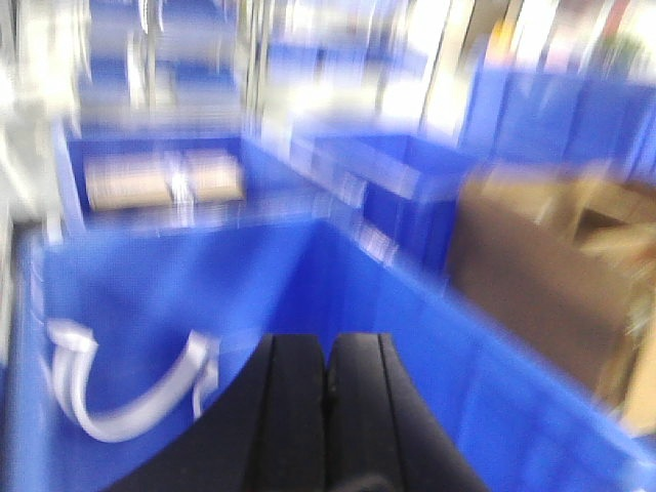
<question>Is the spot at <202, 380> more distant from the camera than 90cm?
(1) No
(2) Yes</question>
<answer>1</answer>
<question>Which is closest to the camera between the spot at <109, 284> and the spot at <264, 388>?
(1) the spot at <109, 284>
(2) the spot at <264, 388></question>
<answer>2</answer>
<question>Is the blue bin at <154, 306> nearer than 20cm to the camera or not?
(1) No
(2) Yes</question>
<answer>1</answer>
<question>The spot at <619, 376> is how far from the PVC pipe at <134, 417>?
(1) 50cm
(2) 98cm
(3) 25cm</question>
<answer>1</answer>
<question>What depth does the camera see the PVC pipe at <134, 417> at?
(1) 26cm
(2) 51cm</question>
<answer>2</answer>
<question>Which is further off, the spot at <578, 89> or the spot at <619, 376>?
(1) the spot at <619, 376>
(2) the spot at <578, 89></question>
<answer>2</answer>
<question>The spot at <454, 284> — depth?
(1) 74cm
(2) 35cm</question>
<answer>1</answer>
